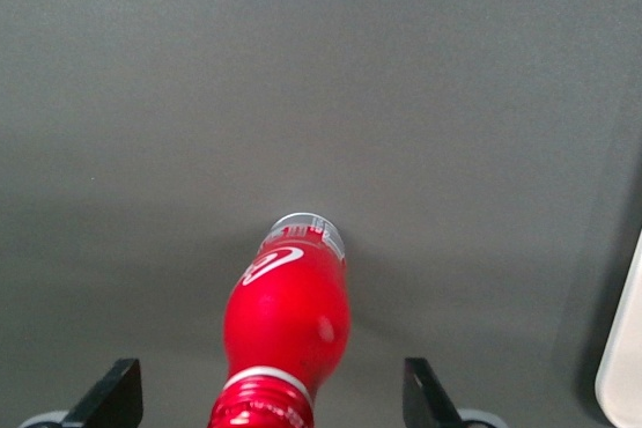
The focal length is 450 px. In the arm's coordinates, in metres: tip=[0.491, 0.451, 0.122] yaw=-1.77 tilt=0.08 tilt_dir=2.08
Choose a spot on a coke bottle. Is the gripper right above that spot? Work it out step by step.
Coke bottle: at (281, 373)
Where the gripper would land: (267, 366)
Offset right in the picture ≈ 0.007 m
Offset up in the picture ≈ 0.010 m
Picture right, in the arm's axes = (cos(yaw), sin(yaw)) = (cos(-1.77), sin(-1.77)) = (-0.198, -0.980)
Picture up, in the arm's axes = (-sin(yaw), cos(yaw)) = (0.980, -0.198)
Move = offset right · picture right + offset up · picture up = 0.007 · (-0.198, -0.980) + 0.010 · (0.980, -0.198) = (0.008, -0.009) m
Goal = tip + move = (0.491, 0.451) + (0.008, -0.009) = (0.499, 0.442) m
Distance to move = √(0.008² + (-0.009)²) = 0.012 m
Lined up (within 0.02 m)? 0.012 < 0.02, so yes
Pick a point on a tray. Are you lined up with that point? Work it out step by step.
Tray: at (634, 329)
Where the gripper would land: (267, 366)
Offset right in the picture ≈ 0.219 m
Offset up in the picture ≈ -0.048 m (measured parallel to the ground, though from here the point appears above the landing spot)
Picture right, in the arm's axes = (cos(yaw), sin(yaw)) = (cos(-1.77), sin(-1.77)) = (-0.198, -0.980)
Picture up, in the arm's axes = (-sin(yaw), cos(yaw)) = (0.980, -0.198)
Move = offset right · picture right + offset up · picture up = 0.219 · (-0.198, -0.980) + (-0.048) · (0.980, -0.198) = (-0.090, -0.205) m
Goal = tip + move = (0.491, 0.451) + (-0.090, -0.205) = (0.401, 0.246) m
Distance to move = √((-0.090)² + (-0.205)²) = 0.224 m
Lined up (within 0.02 m)? 0.224 ≥ 0.02, so no
